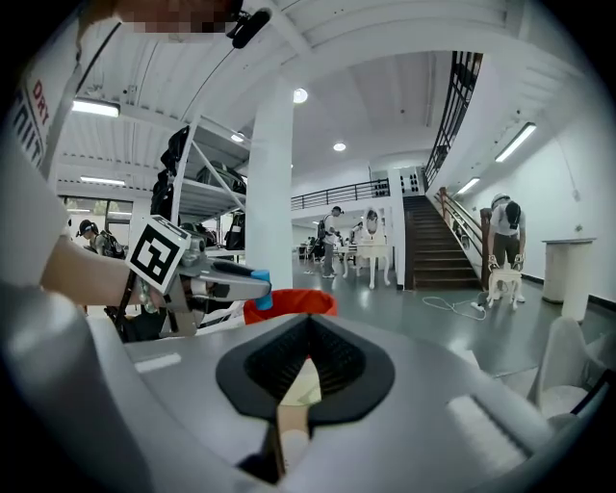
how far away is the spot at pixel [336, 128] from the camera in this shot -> Around 4.99 m.
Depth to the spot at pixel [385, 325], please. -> Around 1.25 m.
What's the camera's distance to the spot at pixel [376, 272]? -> Around 3.60 m.
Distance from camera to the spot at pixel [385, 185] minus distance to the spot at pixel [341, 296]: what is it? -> Around 4.09 m.
